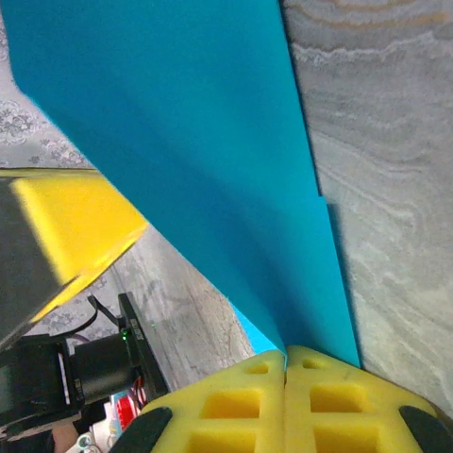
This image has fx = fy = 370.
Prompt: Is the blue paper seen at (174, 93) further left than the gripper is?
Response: Yes.

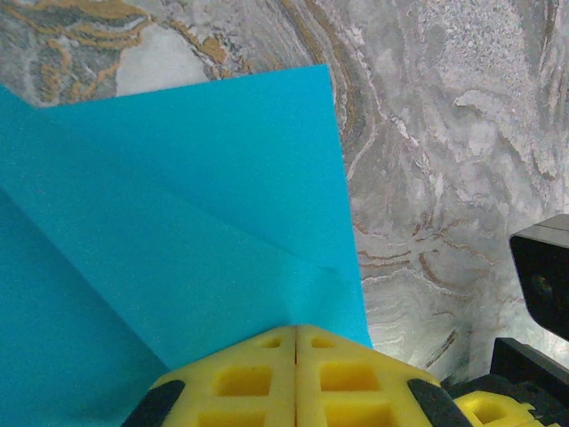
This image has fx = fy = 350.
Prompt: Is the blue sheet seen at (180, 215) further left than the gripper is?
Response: Yes.

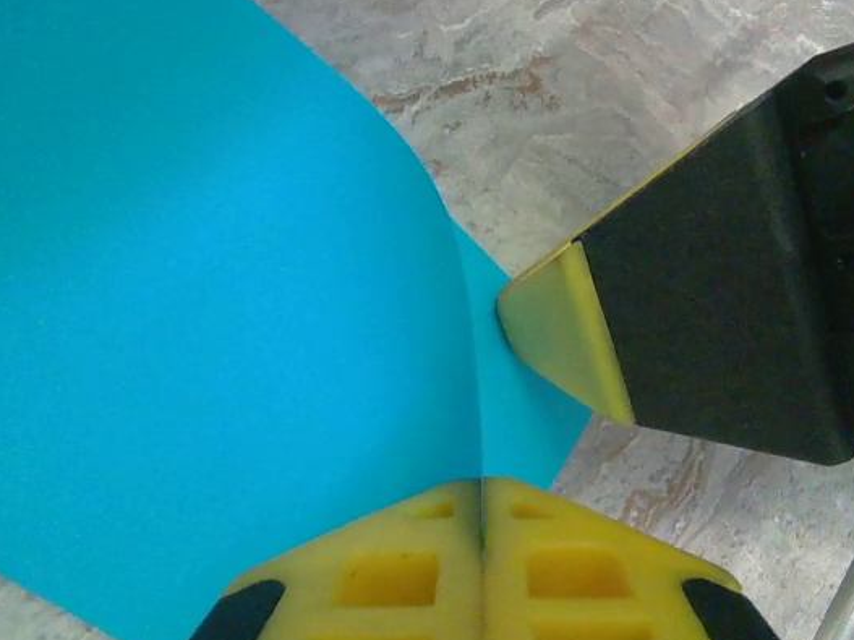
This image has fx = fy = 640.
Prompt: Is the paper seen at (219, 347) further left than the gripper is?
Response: Yes.

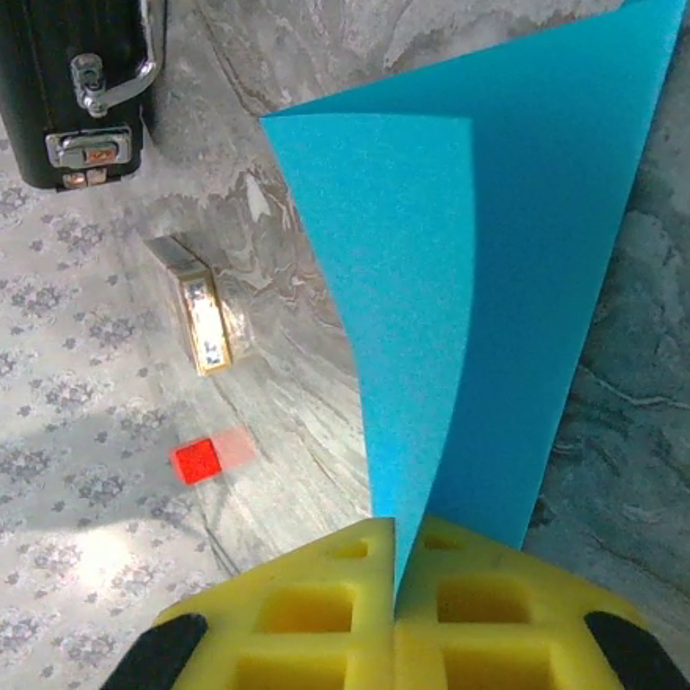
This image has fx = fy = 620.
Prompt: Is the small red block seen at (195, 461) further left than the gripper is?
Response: Yes.

